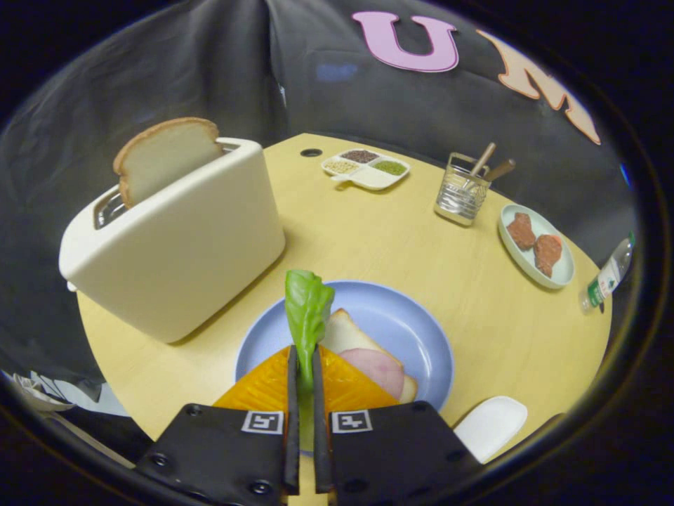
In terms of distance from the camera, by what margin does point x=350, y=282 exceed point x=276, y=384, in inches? Approximately 5.8 inches.
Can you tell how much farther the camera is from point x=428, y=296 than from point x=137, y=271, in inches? Approximately 5.6 inches.
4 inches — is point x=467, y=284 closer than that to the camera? No.
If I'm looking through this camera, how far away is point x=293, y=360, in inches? Approximately 4.8 inches.
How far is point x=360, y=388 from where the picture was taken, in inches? Approximately 3.6 inches.
